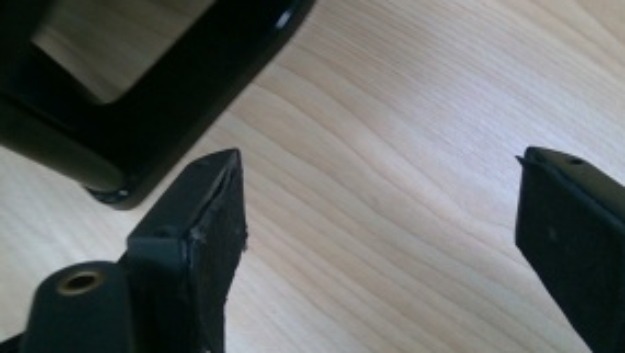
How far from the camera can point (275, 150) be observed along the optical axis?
0.213 meters

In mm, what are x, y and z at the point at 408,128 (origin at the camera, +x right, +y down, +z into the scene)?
(42, -21, 204)

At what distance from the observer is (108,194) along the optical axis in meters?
0.208

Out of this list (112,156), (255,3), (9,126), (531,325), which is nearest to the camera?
(9,126)

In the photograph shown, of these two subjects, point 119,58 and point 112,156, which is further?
point 119,58

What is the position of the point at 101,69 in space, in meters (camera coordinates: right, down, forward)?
(-0.104, -0.054, 0.239)

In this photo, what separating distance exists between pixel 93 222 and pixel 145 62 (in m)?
0.080

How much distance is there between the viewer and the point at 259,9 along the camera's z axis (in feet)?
0.733

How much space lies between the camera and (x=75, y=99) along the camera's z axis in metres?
0.211

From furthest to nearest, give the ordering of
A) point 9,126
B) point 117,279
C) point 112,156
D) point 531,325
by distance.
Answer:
point 112,156, point 531,325, point 9,126, point 117,279

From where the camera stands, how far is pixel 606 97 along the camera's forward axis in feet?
0.632

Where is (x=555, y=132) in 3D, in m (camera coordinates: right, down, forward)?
(0.102, -0.018, 0.193)

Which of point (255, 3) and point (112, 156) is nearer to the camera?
point (112, 156)

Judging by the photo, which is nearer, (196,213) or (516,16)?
(196,213)

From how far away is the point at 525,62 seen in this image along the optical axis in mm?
203

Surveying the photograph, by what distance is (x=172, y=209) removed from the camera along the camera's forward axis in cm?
7.9

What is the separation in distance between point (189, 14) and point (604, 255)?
0.720 ft

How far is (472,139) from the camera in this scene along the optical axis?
198 mm

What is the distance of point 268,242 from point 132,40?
4.95 inches

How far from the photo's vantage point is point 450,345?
0.588ft

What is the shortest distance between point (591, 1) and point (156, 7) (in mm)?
211

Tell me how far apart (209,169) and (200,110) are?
12.7cm

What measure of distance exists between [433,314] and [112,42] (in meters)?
0.199
